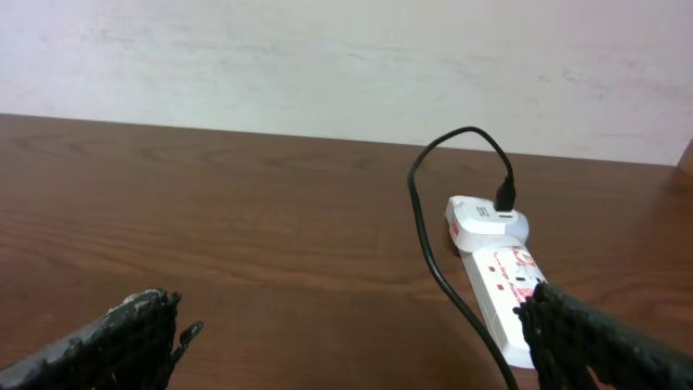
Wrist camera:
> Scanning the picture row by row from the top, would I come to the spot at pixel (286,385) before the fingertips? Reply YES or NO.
NO.
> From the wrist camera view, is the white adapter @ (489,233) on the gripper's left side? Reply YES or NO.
NO
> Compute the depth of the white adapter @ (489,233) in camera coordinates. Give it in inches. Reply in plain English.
The white adapter @ (489,233) has a depth from the camera of 13 inches.
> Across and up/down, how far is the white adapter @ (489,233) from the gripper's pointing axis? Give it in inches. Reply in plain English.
The sideways and vertical offset from the gripper's axis to the white adapter @ (489,233) is 5 inches right and 4 inches down.
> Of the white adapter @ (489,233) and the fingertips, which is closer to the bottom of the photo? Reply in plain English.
The fingertips are nearer the bottom of the photo than the white adapter @ (489,233).
